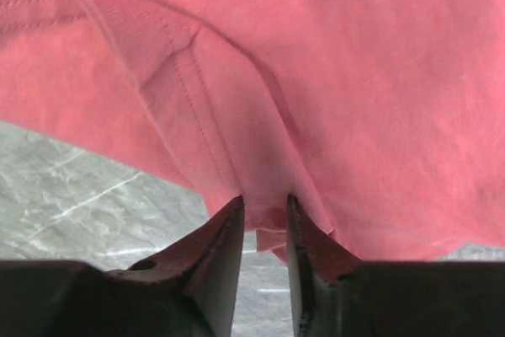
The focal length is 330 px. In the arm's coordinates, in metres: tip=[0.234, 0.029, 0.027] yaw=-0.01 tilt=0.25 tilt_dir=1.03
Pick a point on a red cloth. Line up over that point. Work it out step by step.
Red cloth: pixel (367, 89)
Where the gripper would land: (263, 197)
Offset right in the picture: about 0.046 m
Offset up in the picture: about 0.045 m
Picture right, in the arm's axes = (cos(yaw), sin(yaw)) = (cos(-0.01), sin(-0.01)) = (1.000, -0.010)
Picture up, in the arm's axes = (-sin(yaw), cos(yaw)) = (0.010, 1.000)
Move = offset right * picture right + offset up * picture up = 0.046 * (1.000, -0.010) + 0.045 * (0.010, 1.000) = (0.046, 0.045) m
Goal = tip + move = (0.234, 0.029) + (0.046, 0.045) = (0.280, 0.074) m
Length of the move = sqrt(0.046^2 + 0.045^2) = 0.064 m
Already lined up (within 0.02 m)? 0.064 >= 0.02, so no
